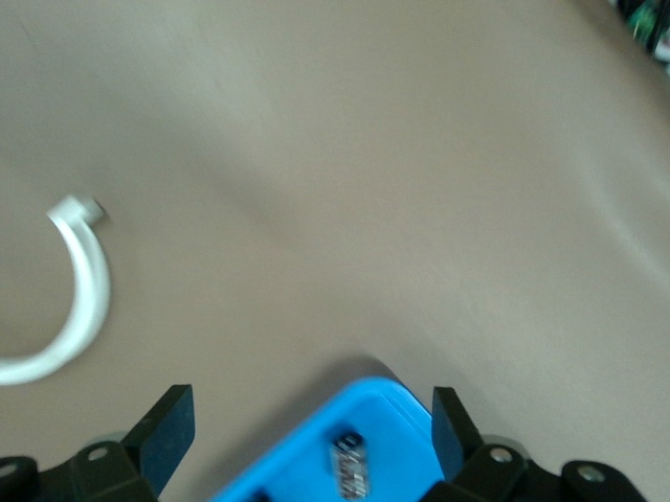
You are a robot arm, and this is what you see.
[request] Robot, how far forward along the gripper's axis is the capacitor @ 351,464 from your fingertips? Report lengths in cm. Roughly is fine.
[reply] 16 centimeters
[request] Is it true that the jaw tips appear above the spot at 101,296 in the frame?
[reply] no
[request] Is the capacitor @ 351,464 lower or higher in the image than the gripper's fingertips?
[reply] lower
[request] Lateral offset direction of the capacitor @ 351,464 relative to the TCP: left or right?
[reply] right
